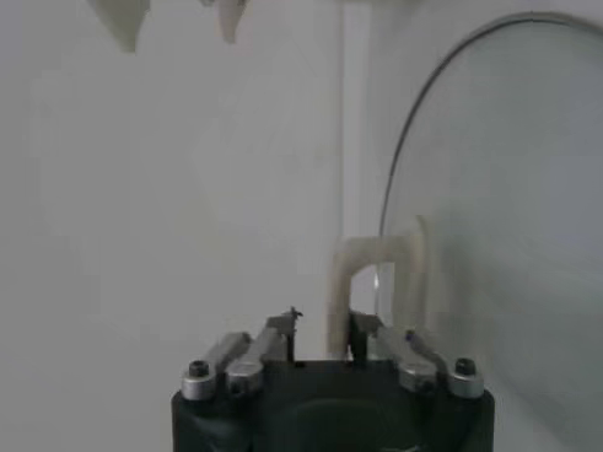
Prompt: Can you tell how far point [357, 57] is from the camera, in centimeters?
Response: around 45.1 centimeters

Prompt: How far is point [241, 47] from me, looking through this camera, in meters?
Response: around 0.540 meters

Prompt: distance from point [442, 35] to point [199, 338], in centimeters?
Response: around 46.4 centimeters

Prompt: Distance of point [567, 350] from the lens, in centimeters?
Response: around 14.2 centimeters

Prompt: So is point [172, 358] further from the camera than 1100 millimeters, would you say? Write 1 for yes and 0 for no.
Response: 0

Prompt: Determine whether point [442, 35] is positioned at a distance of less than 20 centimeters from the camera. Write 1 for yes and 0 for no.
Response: 0

